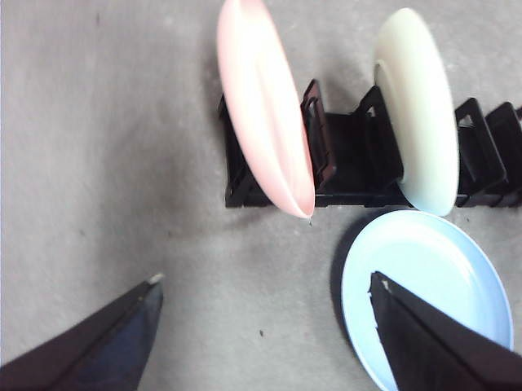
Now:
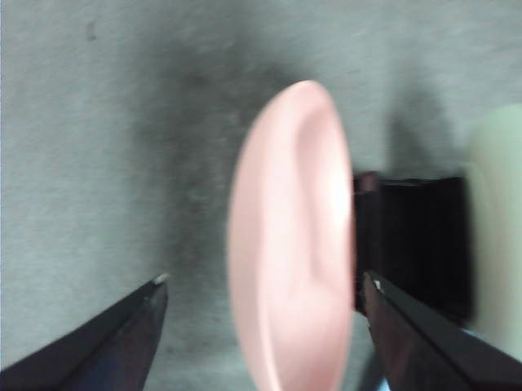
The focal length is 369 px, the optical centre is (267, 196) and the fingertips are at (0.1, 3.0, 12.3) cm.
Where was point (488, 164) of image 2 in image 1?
[389, 55]
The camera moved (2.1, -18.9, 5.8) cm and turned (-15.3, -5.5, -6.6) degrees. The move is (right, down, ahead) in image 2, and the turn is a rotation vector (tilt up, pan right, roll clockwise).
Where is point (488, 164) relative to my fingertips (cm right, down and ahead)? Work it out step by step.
Match in image 1: (389, 55)
Lens distortion: small
Without the rotation = (389, 55) rotated by (15.3, 5.5, 6.6) degrees = (478, -62)
Disparity in y = -62 - 164 = -226 px
Pixels from centre = -62 - 196 = -258 px
Depth = (focal length × move down - pixels from centre × move ahead) / disparity = (369 × (-18.9) - (-258) × 5.8) / (-226) = (-6974.1 - (-1496.4)) / (-226) = -5477.7 / (-226) = 24.2 cm
Right of the camera ≈ 14.3 cm
Down from the camera ≈ -2.1 cm
Offset = (right, down, depth) - fingertips = (14.3, -2.1, 24.2) - (0.1, 3.0, 12.3) = (14.2, -5.1, 11.9) cm
Between the fingers? no
